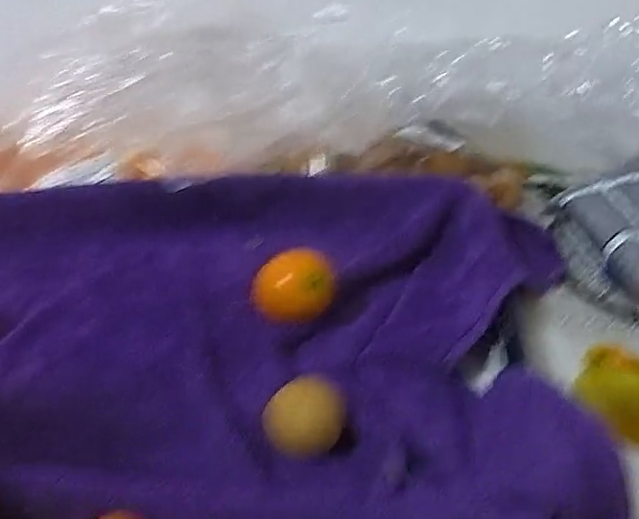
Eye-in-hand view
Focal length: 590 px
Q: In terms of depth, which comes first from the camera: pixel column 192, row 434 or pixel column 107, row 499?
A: Pixel column 107, row 499
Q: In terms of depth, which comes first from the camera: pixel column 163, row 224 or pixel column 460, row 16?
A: Pixel column 163, row 224
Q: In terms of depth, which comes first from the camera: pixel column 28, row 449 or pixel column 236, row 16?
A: Pixel column 28, row 449
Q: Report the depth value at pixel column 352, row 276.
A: 27.9 cm
